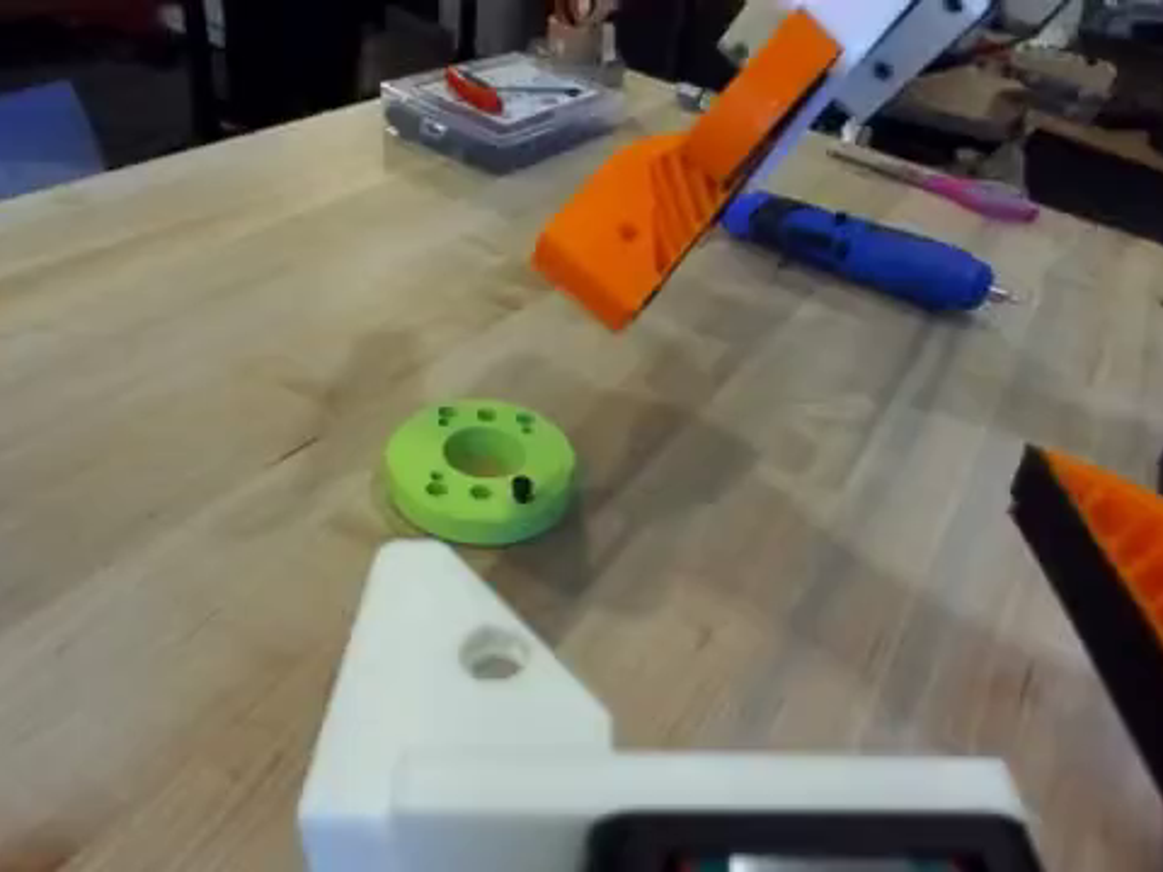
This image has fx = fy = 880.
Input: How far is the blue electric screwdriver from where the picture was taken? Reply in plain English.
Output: The distance between the lens and the blue electric screwdriver is 0.631 m.
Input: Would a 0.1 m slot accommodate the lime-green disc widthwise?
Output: yes
